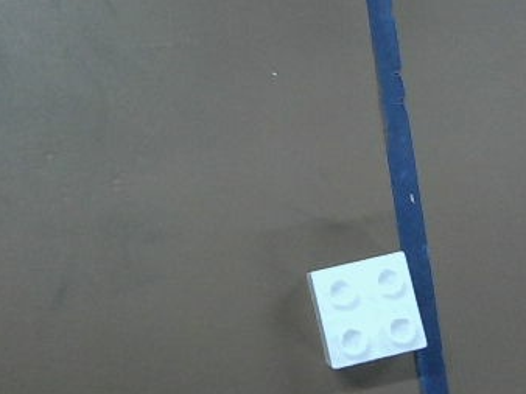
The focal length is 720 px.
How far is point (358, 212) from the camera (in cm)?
25.8
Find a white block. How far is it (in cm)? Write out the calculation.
Location: (368, 316)
Endpoints: (318, 321), (415, 298)
Span in the image = √((415 - 318)² + (321 - 298)²) = 100 px
Physical span ≈ 3.2 cm
Distance = focal length · physical span / span in the image = 720 · 3.2 / 100 = 23.0 cm
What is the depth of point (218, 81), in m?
0.262
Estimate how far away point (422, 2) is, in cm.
27.1
